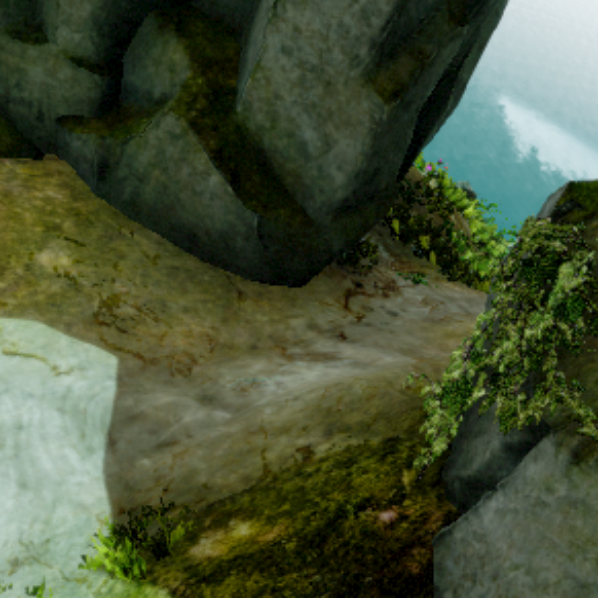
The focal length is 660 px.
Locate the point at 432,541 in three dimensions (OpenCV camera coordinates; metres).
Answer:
(1.00, 1.84, 4.82)

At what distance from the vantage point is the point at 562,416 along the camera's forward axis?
428 cm

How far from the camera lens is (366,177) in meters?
10.2

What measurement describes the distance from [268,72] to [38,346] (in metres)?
5.15

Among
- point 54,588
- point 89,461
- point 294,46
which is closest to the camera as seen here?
point 54,588

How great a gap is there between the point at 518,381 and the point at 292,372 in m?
3.85

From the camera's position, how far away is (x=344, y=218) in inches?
417

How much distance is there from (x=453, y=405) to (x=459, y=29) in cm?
677

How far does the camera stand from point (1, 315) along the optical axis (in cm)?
808

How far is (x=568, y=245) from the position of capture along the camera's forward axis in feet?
17.6

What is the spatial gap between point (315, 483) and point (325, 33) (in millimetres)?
6570

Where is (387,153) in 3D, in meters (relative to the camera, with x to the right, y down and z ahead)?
(1.32, -2.15, 10.30)

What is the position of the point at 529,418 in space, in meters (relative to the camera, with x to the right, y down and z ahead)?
(1.45, 0.77, 4.14)

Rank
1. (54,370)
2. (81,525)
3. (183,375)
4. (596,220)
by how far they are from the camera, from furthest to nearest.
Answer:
(183,375)
(54,370)
(81,525)
(596,220)

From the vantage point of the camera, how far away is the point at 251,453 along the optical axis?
21.8ft

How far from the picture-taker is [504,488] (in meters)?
4.40

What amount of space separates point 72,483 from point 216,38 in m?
7.57

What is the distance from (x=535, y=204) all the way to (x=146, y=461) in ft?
243

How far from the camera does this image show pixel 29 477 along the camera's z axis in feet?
21.6

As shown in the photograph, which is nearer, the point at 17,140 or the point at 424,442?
the point at 424,442

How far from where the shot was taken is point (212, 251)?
1042 centimetres

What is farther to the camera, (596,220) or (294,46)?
(294,46)

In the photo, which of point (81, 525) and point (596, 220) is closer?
point (596, 220)
